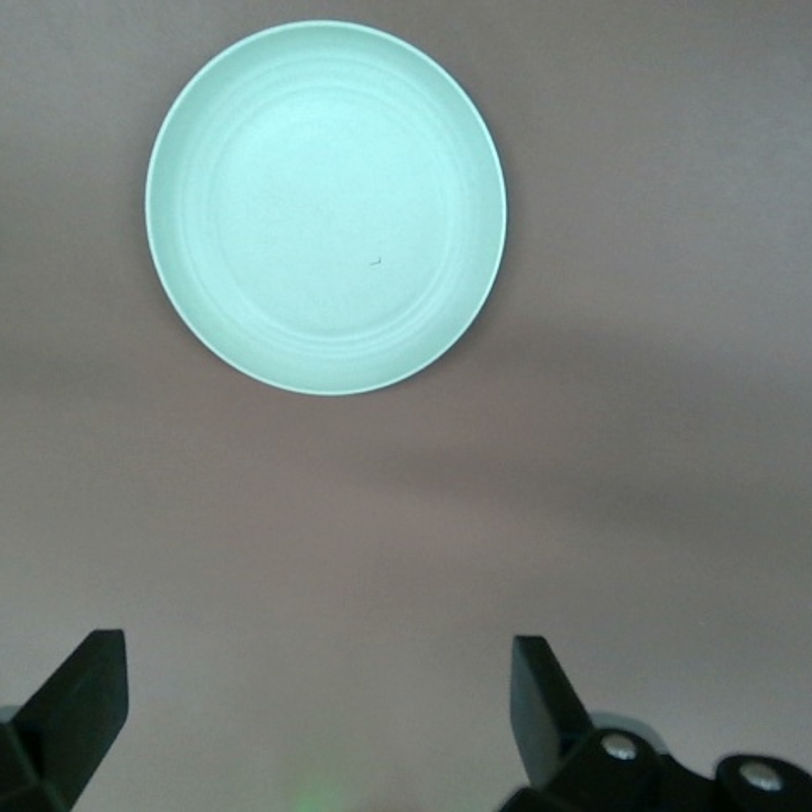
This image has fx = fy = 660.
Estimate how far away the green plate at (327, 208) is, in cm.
41.6
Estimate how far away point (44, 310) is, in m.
0.46
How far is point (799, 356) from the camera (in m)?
0.45
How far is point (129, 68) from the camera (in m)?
0.41
